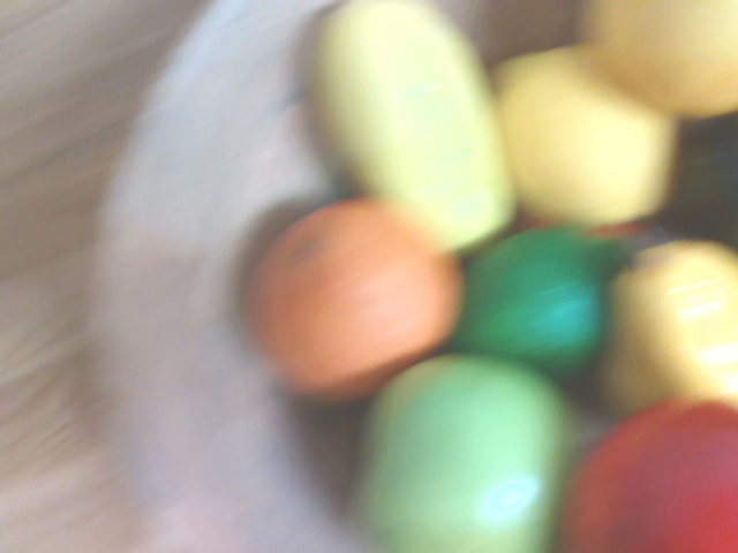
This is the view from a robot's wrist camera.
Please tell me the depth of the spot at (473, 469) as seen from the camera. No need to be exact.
Roughly 24 centimeters.

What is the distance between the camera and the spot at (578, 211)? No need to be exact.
Roughly 31 centimeters.

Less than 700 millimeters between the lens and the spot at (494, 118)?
Yep.

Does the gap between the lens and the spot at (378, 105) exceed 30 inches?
Nope.

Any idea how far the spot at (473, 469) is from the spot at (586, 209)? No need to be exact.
Roughly 13 centimeters.

